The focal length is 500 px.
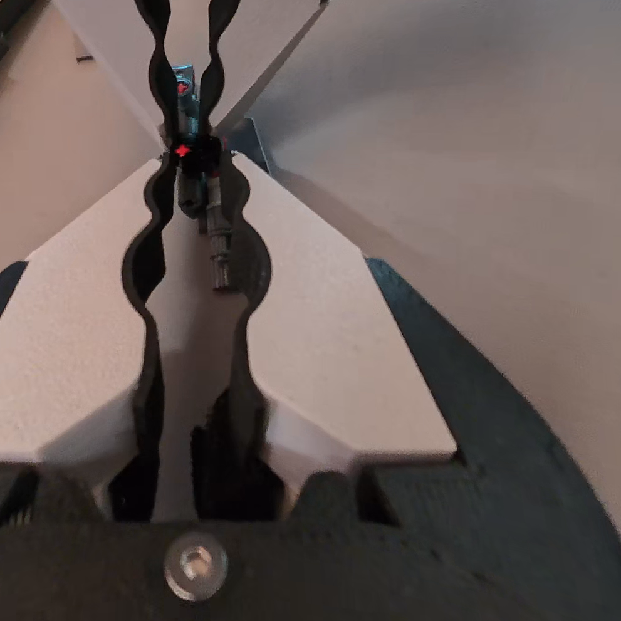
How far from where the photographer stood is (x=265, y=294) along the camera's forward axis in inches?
3.49

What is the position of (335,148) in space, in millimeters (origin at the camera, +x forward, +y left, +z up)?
(177, -8, 59)

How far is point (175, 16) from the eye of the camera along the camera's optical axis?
0.586 feet

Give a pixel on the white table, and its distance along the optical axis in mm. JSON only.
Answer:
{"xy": [509, 133], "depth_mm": 187}

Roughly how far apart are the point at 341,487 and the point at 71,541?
0.030 m

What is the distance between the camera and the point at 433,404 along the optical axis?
0.078 meters

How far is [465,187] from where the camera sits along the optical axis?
181mm

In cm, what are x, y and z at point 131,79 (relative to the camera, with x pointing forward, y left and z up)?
(11.3, 4.5, 5.9)

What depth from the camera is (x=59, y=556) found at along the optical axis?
2.00 inches

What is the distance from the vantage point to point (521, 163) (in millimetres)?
185

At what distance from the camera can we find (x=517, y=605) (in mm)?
58

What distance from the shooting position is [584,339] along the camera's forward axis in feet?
0.577
